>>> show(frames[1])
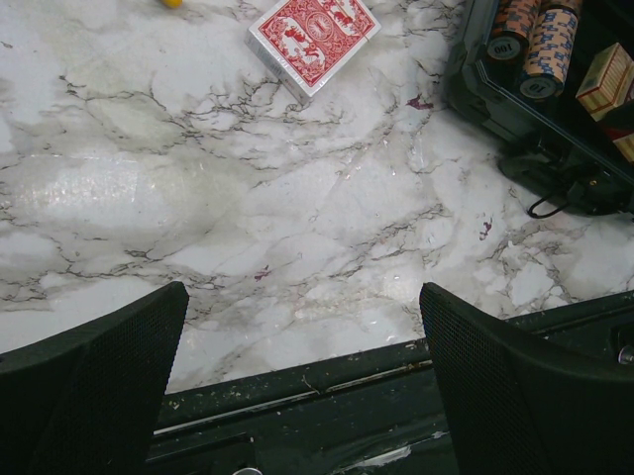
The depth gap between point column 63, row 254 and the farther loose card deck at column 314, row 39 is 4 cm.
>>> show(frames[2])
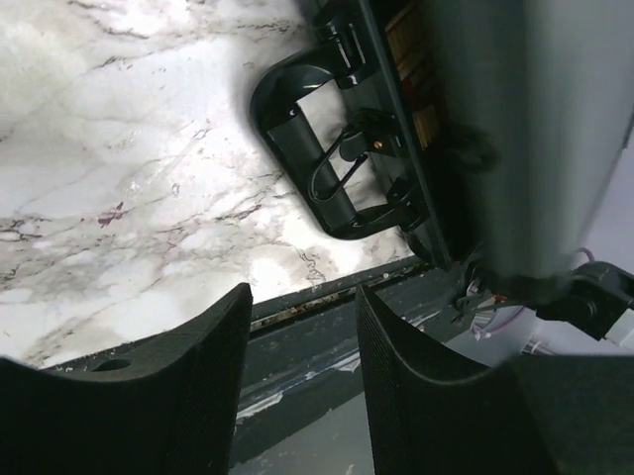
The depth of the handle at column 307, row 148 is 22 cm.
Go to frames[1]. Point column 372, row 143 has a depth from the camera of 33 cm.
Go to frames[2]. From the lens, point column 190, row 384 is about 8 cm away.
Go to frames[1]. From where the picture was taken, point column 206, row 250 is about 28 cm away.
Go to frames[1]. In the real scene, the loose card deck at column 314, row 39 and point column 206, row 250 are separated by 18 cm, point to point.
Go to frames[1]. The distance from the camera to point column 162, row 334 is 13 cm.
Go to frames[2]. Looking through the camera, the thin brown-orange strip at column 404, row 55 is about 23 cm away.
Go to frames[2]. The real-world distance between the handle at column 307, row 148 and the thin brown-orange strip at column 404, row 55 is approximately 8 cm.
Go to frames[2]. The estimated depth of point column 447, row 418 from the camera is 5 cm.
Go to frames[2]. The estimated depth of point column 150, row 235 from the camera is 20 cm.
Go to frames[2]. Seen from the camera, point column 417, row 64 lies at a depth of 23 cm.
